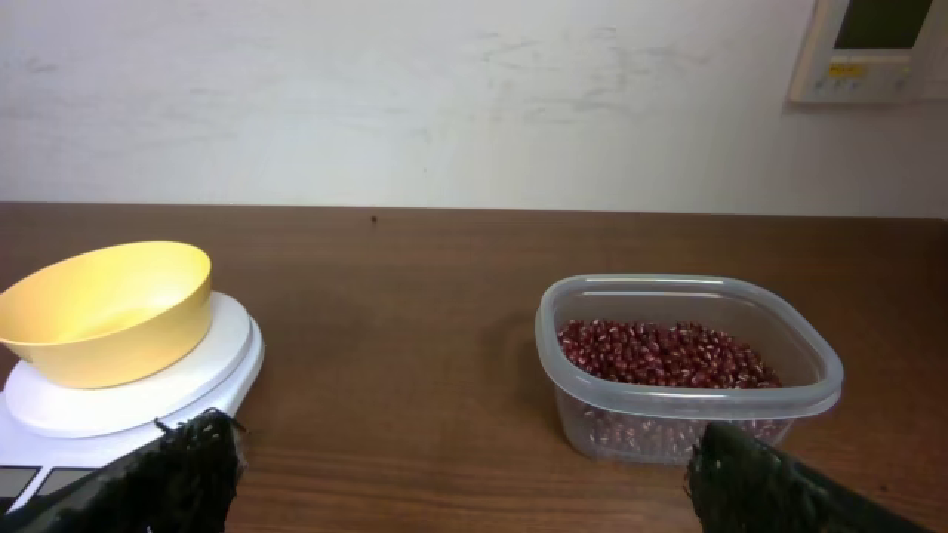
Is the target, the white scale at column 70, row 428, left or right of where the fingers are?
left
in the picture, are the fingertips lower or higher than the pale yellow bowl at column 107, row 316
lower
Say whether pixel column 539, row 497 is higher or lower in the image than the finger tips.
lower
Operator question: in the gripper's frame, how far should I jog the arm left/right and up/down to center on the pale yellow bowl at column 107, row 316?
26.4 centimetres to the left, then 10.5 centimetres down
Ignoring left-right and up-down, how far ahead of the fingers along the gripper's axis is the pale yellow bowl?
22.5 centimetres
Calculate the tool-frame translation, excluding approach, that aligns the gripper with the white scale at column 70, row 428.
22.9 centimetres to the left, then 12.6 centimetres down
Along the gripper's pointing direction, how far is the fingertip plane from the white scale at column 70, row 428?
13.5 centimetres
